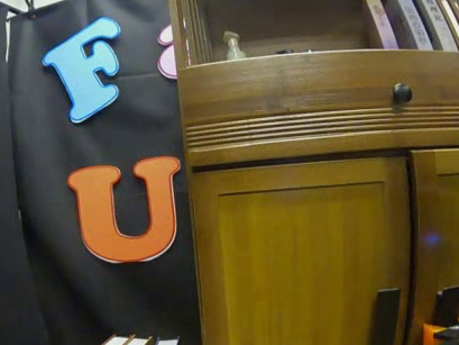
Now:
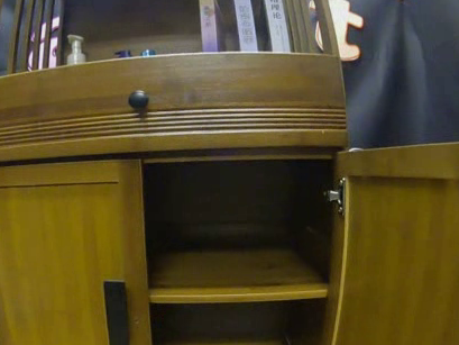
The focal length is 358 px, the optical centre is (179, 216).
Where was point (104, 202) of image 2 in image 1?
[369, 206]
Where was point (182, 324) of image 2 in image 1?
hidden
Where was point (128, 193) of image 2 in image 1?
[394, 195]
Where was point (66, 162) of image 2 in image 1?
[323, 161]
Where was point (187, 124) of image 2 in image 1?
[439, 120]
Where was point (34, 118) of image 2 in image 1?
[274, 110]
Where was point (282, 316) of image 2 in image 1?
hidden
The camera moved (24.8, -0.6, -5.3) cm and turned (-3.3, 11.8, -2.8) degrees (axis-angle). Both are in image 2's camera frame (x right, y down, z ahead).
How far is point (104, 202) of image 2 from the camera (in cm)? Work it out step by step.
Same point in image 1: (369, 206)
Lens distortion: too large to triangulate
Depth by eye: about 48.3 cm
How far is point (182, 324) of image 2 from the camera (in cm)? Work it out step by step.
Same point in image 1: hidden, so can't triangulate
Depth by eye: about 88.3 cm
